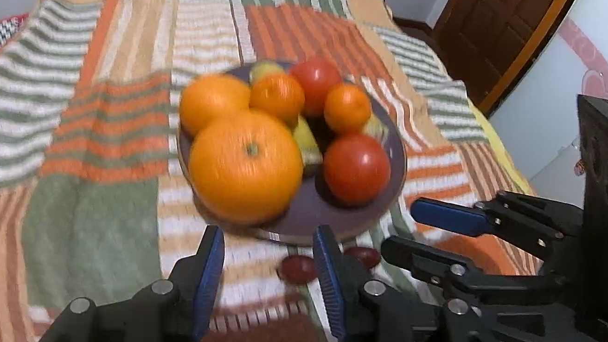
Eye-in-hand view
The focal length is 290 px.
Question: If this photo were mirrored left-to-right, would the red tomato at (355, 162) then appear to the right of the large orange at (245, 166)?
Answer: no

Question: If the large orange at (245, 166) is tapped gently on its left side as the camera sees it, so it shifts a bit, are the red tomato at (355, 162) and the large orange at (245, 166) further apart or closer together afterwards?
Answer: closer together

